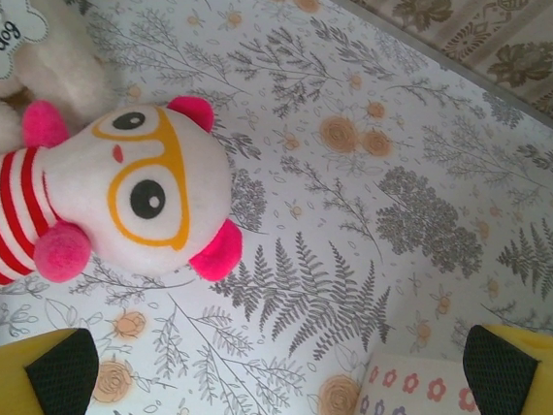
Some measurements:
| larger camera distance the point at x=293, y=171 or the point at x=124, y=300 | The point at x=293, y=171. |
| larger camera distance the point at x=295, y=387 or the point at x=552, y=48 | The point at x=552, y=48. |
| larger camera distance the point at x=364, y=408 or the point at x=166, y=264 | The point at x=364, y=408. |
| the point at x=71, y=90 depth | 0.270m. |
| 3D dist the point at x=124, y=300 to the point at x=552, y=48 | 0.509m. |
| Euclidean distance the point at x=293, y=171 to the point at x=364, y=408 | 0.203m. |
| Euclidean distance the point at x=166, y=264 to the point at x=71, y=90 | 0.149m. |
